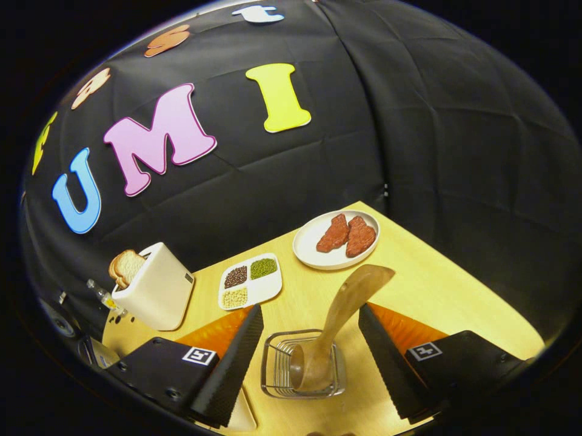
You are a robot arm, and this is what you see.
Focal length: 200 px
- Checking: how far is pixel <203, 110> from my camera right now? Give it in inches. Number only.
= 18.7
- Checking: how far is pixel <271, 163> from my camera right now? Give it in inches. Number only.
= 23.8
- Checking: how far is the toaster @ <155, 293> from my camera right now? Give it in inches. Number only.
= 12.3
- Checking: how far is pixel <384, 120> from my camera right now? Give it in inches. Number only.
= 24.6
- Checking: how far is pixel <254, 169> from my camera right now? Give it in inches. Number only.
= 23.3
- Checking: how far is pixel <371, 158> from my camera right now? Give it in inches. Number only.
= 28.2
